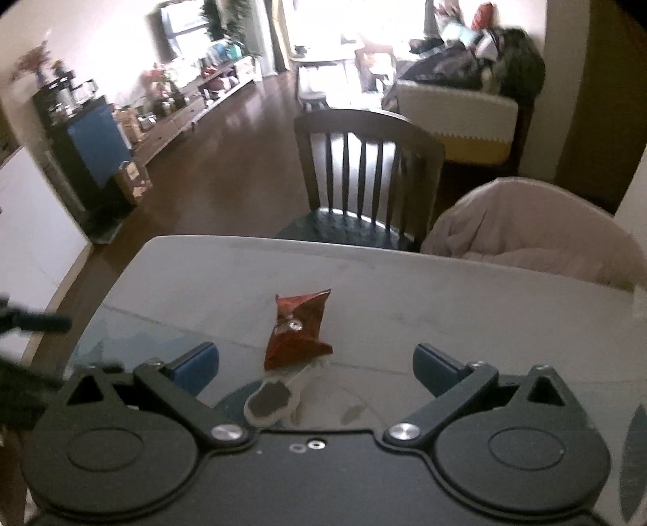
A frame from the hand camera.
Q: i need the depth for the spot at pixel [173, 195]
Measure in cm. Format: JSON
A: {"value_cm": 201.9}
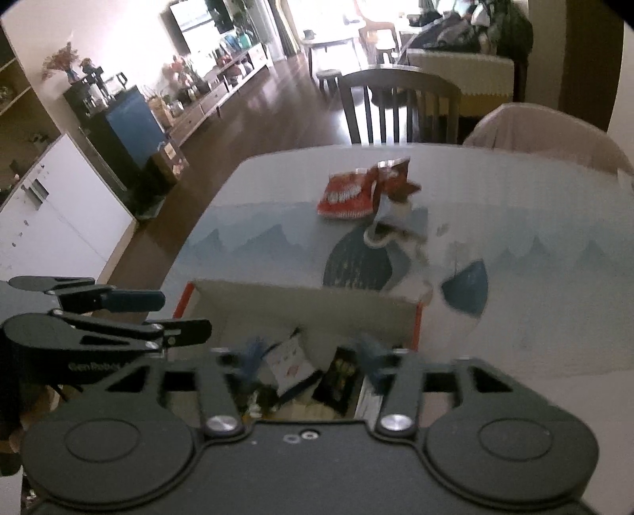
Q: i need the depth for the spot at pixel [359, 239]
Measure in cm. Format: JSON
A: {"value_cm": 46.4}
